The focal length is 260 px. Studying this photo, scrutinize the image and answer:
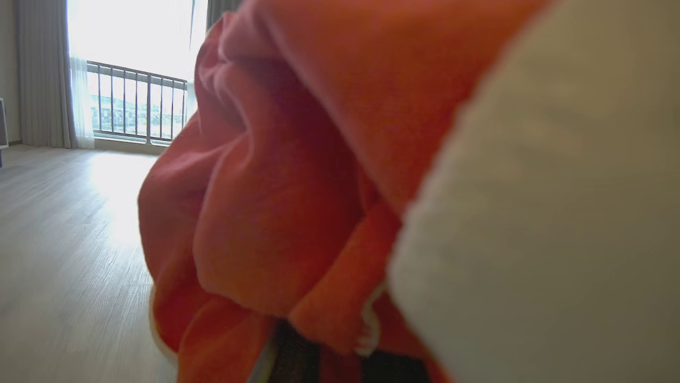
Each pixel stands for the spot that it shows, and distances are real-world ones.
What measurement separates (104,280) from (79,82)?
274.6 centimetres

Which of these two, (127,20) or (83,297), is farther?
(127,20)

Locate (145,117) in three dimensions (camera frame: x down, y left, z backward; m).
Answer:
(-0.845, 2.206, -2.950)

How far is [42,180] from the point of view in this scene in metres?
1.672

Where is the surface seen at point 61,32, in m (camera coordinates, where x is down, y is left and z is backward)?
(-1.468, 2.559, -2.259)

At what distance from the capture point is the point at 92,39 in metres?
2.524

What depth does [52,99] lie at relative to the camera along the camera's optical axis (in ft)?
7.774

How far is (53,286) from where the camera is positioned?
82.5 cm

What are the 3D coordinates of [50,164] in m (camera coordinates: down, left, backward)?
(-0.215, 2.310, -2.001)

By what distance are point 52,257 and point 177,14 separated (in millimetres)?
2926

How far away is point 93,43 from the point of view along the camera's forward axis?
8.339 ft

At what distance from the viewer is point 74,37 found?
2.357 metres

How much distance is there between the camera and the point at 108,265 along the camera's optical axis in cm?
98.7

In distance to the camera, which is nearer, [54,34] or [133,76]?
[54,34]

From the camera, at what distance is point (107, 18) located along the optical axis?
253.0cm

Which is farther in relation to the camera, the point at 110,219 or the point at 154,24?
the point at 154,24

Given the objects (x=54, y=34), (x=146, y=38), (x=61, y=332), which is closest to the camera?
(x=61, y=332)

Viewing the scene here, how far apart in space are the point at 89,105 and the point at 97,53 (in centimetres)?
52.8

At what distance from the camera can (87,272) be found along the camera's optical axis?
0.932 m

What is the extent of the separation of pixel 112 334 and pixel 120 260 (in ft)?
1.380

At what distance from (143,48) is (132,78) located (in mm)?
347

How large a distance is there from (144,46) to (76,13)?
596 millimetres

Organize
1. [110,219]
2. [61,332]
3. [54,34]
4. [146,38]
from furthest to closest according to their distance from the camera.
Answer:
[146,38]
[54,34]
[110,219]
[61,332]
